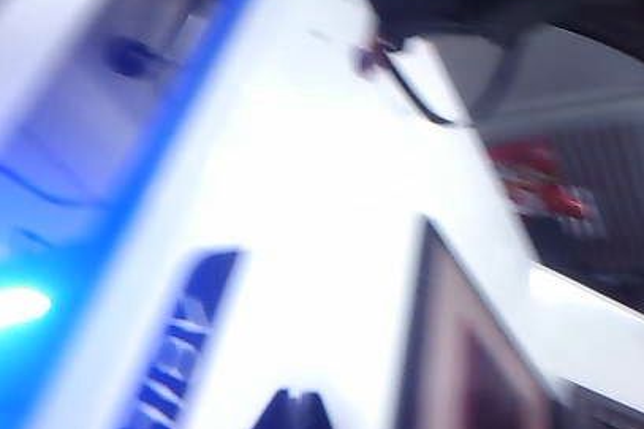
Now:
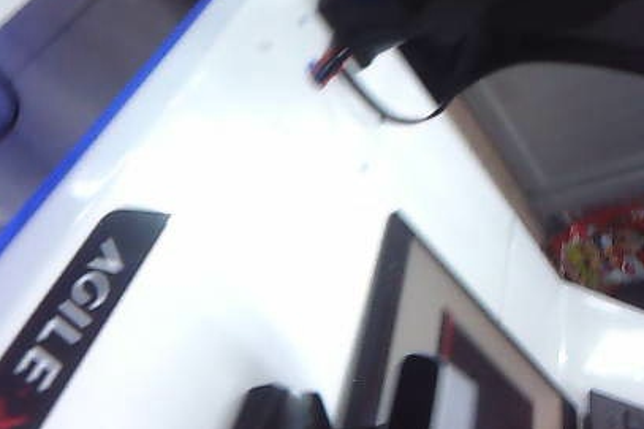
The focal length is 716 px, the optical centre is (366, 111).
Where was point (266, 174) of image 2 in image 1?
[323, 188]
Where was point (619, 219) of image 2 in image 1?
[521, 156]
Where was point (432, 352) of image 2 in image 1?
[456, 364]
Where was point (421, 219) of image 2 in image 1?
[442, 217]
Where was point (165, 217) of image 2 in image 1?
[243, 254]
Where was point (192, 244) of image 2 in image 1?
[263, 283]
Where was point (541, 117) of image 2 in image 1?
[463, 53]
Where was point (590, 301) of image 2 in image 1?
[562, 283]
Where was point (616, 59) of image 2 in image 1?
[569, 19]
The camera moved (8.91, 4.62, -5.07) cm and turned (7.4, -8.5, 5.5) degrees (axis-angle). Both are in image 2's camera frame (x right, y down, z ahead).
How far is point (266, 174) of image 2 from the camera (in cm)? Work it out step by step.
Same point in image 1: (323, 188)
Lens distortion: small
With the camera's turn undone = (323, 188) rotated by (-7.4, 8.5, -5.5) degrees = (442, 283)
Disparity in x = 442 - 266 = 176 px
Pixels from centre = 442 - 366 = 76 px
Depth = (focal length * move right - pixels from centre * move ahead) / disparity = (716 * 8.91 - 76 * (-5.07)) / 176 = (6379.56 - (-385.32)) / 176 = 6764.88 / 176 = 38.4 cm
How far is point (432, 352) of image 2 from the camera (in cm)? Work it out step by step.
Same point in image 1: (456, 364)
Lens distortion: small
With the camera's turn undone = (456, 364) rotated by (-7.4, 8.5, -5.5) degrees = (606, 468)
Disparity in x = 606 - 432 = 174 px
Pixels from centre = 606 - 366 = 240 px
Depth = (focal length * move right - pixels from centre * move ahead) / disparity = (716 * 8.91 - 240 * (-5.07)) / 174 = (6379.56 - (-1216.8)) / 174 = 7596.36 / 174 = 43.7 cm
